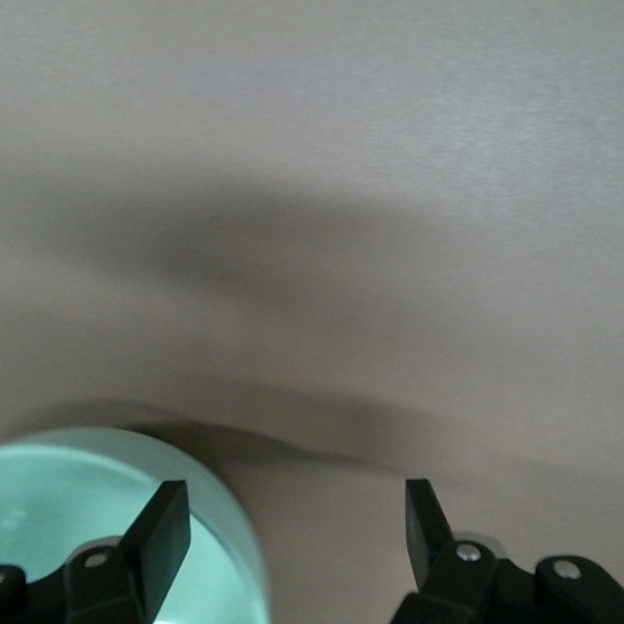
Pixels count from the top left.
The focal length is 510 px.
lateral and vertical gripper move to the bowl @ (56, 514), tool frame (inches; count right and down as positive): (-3.9, 1.0)
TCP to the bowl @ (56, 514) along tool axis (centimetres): 3.5
